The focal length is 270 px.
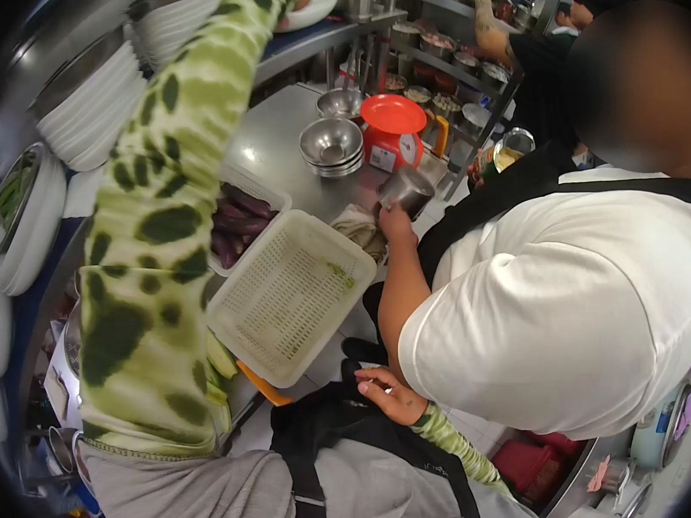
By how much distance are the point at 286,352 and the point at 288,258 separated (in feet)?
0.72

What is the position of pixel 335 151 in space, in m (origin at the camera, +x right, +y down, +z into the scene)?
(-0.028, -0.285, 0.659)

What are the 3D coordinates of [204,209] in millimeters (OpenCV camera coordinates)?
(-93, -33, 154)

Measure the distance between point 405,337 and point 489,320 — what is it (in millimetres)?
109

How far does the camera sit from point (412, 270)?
0.43 m

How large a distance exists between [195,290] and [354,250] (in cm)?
41.9

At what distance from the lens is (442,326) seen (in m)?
0.21

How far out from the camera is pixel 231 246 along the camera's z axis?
1.799 feet

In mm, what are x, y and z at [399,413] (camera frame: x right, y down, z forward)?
(80, 230, 338)

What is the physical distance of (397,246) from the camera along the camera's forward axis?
481 mm

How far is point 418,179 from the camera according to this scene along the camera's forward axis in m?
0.58

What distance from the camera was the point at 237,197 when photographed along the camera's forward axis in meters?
0.63

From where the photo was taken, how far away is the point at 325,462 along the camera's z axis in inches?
8.23

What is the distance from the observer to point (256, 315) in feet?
1.86

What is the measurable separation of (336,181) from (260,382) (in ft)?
1.80

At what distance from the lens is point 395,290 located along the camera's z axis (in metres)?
0.41
